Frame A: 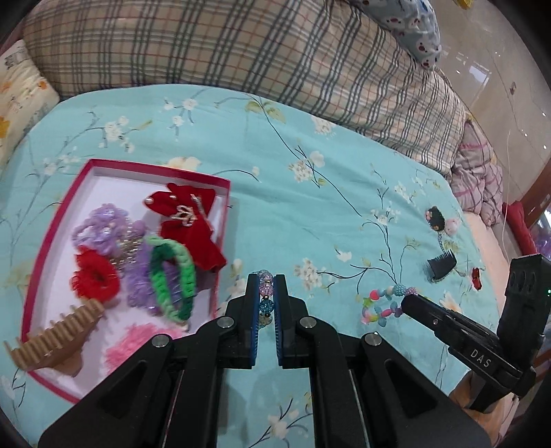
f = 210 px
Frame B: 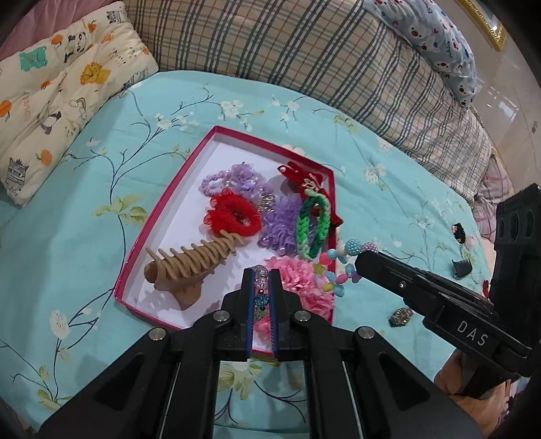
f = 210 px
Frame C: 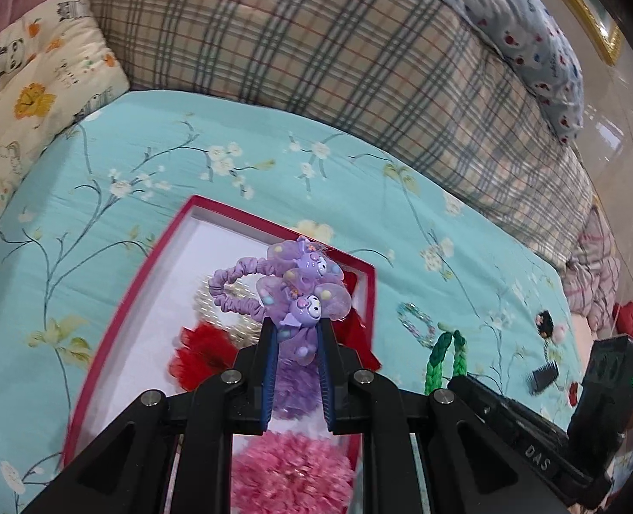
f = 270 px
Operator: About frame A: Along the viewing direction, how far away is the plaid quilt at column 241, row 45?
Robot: ~27.7 cm
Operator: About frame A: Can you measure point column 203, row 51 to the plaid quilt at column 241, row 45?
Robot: ~7.1 cm
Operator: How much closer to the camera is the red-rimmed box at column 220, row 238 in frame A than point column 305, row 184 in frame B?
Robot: 6.1 cm
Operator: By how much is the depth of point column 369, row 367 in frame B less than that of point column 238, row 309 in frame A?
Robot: 4.4 cm
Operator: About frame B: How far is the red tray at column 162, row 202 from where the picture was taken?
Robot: ~21.1 cm
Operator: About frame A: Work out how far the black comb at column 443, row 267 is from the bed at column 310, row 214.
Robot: ~31.3 cm
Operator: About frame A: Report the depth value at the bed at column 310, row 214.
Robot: ~32.1 cm
